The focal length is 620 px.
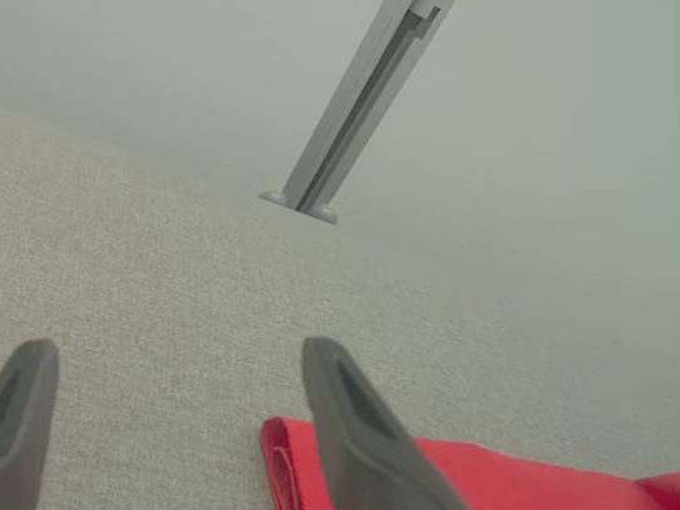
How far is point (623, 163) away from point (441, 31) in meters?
0.298

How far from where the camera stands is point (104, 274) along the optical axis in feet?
0.949

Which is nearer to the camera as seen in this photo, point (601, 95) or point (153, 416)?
point (153, 416)

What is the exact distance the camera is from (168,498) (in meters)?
0.214

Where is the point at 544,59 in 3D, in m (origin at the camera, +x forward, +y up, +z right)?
(0.757, 0.217, 0.219)

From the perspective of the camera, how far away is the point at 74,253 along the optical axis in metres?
0.292

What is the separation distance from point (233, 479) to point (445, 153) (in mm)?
629

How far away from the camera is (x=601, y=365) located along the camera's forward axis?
51.3 centimetres

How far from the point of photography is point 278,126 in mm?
730

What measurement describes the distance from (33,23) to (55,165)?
335 mm

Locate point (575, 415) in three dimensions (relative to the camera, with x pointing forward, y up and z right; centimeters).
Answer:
(41.7, -9.9, 14.0)

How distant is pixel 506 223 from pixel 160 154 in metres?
0.461

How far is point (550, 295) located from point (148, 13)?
67.1 centimetres

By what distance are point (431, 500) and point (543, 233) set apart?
33.98 inches

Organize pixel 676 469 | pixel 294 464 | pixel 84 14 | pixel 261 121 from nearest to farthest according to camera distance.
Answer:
pixel 294 464, pixel 676 469, pixel 84 14, pixel 261 121

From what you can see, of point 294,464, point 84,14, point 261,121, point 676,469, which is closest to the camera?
point 294,464

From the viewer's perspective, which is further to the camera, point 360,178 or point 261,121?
point 360,178

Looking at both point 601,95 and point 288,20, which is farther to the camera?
point 601,95

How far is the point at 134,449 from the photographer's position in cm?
22.2

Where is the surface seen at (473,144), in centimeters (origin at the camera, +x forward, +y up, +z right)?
(80.6, 13.3, 15.3)

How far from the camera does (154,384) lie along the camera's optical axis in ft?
0.825

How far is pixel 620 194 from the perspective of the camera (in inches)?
34.63

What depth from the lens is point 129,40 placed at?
631 millimetres
